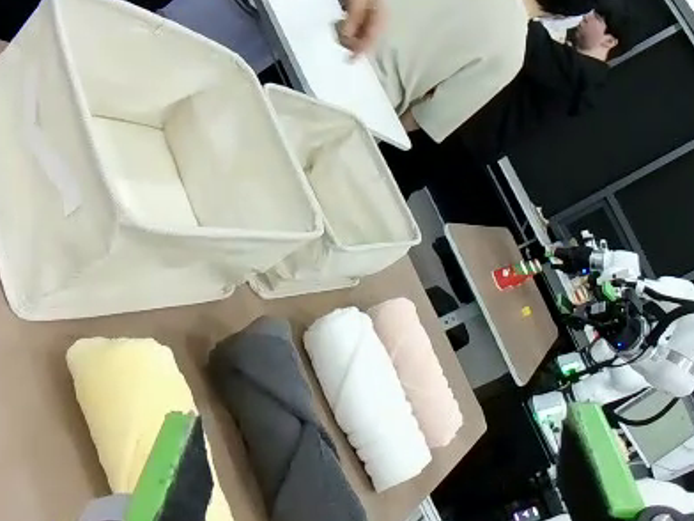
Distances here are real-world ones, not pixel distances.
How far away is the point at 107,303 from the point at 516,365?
5.643 ft

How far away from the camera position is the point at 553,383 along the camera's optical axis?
2.161 metres

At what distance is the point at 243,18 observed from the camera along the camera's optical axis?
272.6cm

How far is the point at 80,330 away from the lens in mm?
468

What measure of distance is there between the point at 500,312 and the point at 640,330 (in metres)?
1.043

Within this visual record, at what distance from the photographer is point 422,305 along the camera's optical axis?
117.5 cm

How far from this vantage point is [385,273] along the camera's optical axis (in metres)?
1.073

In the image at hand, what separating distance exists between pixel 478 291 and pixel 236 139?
152.2cm

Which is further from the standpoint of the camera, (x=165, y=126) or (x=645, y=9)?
(x=645, y=9)

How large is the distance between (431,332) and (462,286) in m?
0.971

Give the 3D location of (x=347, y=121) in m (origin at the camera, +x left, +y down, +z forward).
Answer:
(0.000, -0.201, 0.916)

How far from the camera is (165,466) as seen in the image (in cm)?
11.8

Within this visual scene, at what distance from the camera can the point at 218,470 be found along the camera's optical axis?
1.707ft

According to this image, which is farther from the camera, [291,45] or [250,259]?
[291,45]

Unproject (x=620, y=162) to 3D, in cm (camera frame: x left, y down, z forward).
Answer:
(-189.8, -68.0, 416.2)

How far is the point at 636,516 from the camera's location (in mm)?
97

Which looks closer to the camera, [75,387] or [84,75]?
[75,387]
